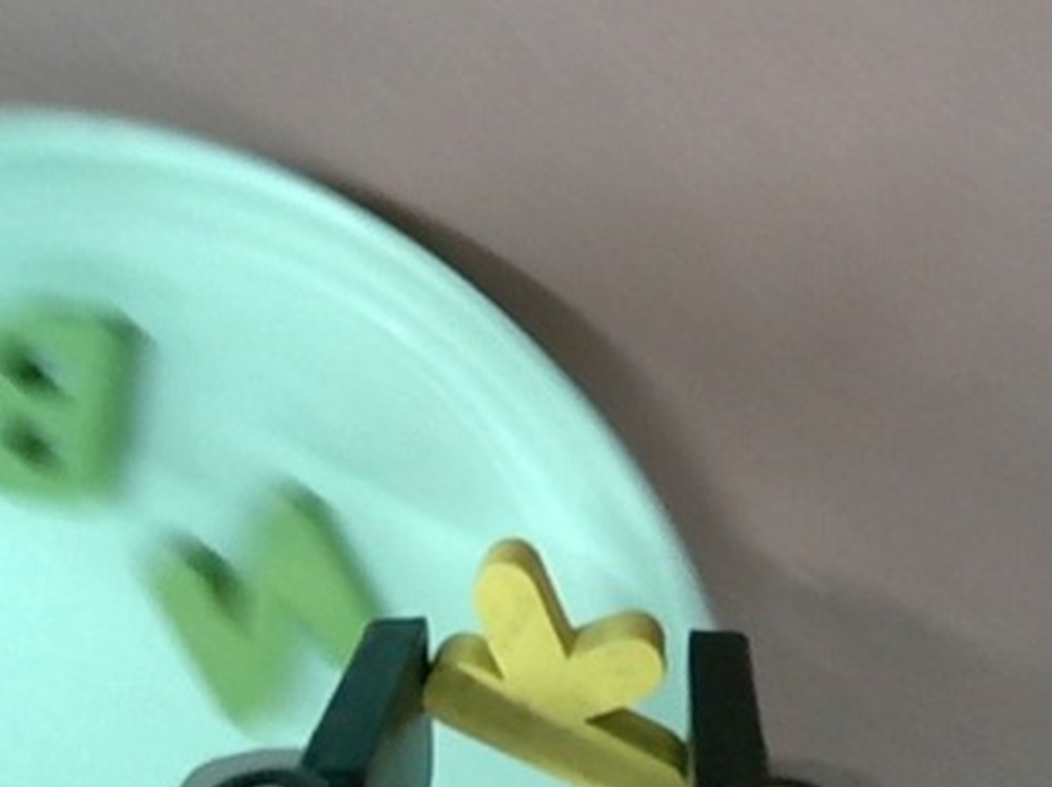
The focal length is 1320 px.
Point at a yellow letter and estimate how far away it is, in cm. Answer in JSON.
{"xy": [544, 676], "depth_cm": 14.9}
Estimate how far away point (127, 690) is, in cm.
22.0
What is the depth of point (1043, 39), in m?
0.198
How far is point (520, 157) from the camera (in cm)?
20.6
